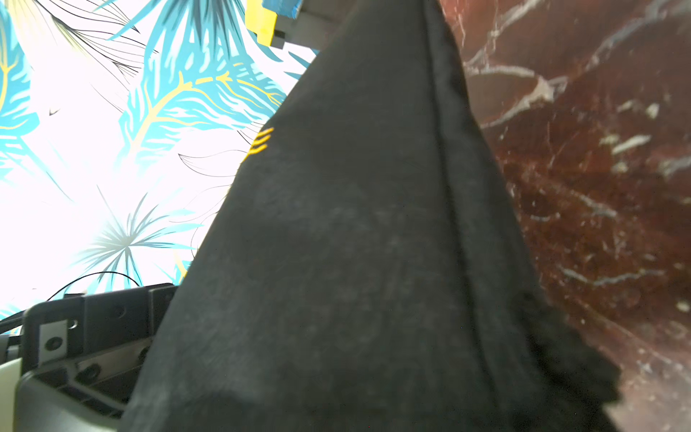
What's the depth of point (127, 251) in this frame? I need it in centimeters.
65.5cm
From where this photo was taken, how far away is point (51, 173)? I need it in centimeters.
55.1cm
Can you tell how far point (242, 36) is from the camera? I need it in centimeters.
60.0cm
Compute the depth of point (254, 83) in camera coordinates. I need it in centimeters.
63.8cm
Estimate the true distance between point (51, 173) and point (242, 36). I need it in centimeters.
52.9cm
Can you see whether point (216, 18) or point (584, 75) is farther from the camera?
point (216, 18)
What is the depth value of point (67, 162)? I need it in centimeters.
55.6cm
